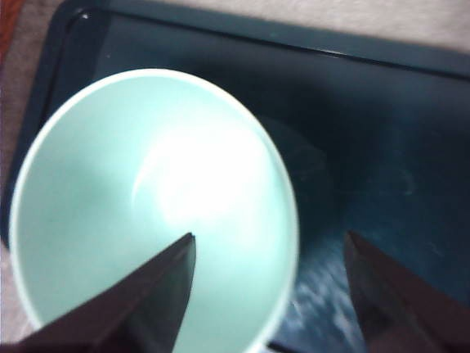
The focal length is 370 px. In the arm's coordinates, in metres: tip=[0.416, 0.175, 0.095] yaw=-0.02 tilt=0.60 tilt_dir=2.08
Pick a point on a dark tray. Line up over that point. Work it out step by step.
Dark tray: pixel (396, 136)
Going straight down, the gripper lands at: (281, 240)
Error right in the image: about 0.042 m
Error up in the image: about 0.046 m
Image right, in the arm's axes = (cos(yaw), sin(yaw)) = (cos(-0.02), sin(-0.02)) = (1.000, -0.020)
Image up, in the arm's axes = (-sin(yaw), cos(yaw)) = (0.020, 1.000)
Move = error right * image right + error up * image up = 0.042 * (1.000, -0.020) + 0.046 * (0.020, 1.000) = (0.043, 0.045) m
Goal = tip + move = (0.416, 0.175) + (0.043, 0.045) = (0.459, 0.220) m
Distance to move = sqrt(0.043^2 + 0.045^2) = 0.062 m
Already lined up (within 0.02 m)? 0.062 >= 0.02, so no
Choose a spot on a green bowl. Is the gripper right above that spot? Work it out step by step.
Green bowl: pixel (151, 156)
Going straight down, the gripper lands at: (281, 240)
Error right in the image: about -0.079 m
Error up in the image: about 0.037 m
Image right, in the arm's axes = (cos(yaw), sin(yaw)) = (cos(-0.02), sin(-0.02)) = (1.000, -0.020)
Image up, in the arm's axes = (-sin(yaw), cos(yaw)) = (0.020, 1.000)
Move = error right * image right + error up * image up = -0.079 * (1.000, -0.020) + 0.037 * (0.020, 1.000) = (-0.078, 0.039) m
Goal = tip + move = (0.416, 0.175) + (-0.078, 0.039) = (0.338, 0.214) m
Distance to move = sqrt((-0.078)^2 + 0.039^2) = 0.087 m
Lined up (within 0.02 m)? 0.087 >= 0.02, so no
